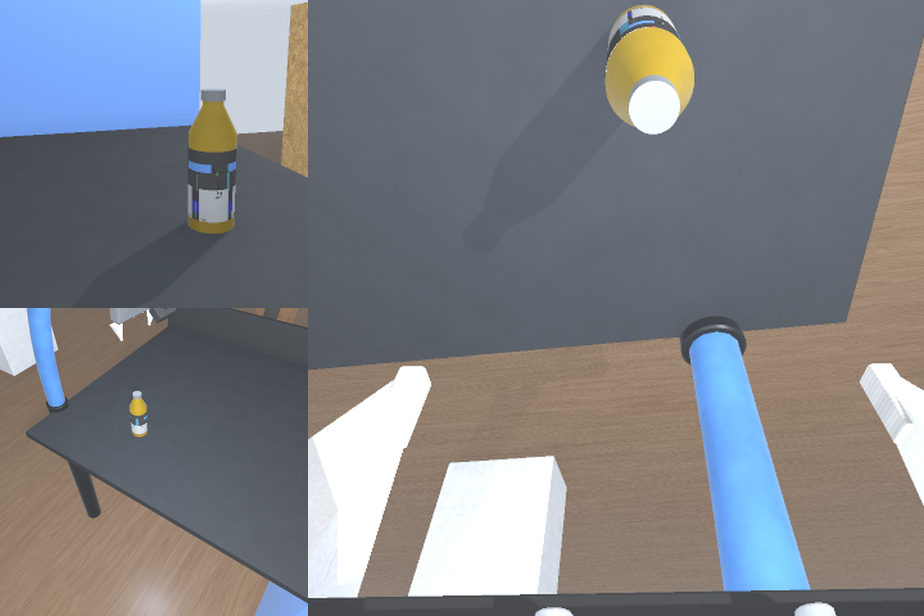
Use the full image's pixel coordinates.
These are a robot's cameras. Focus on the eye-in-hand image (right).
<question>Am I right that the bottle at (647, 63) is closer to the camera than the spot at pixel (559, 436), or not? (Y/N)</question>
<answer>Y</answer>
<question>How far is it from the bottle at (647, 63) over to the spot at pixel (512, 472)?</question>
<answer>Estimated: 2418 mm.</answer>
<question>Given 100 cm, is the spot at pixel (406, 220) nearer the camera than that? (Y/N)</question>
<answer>Y</answer>
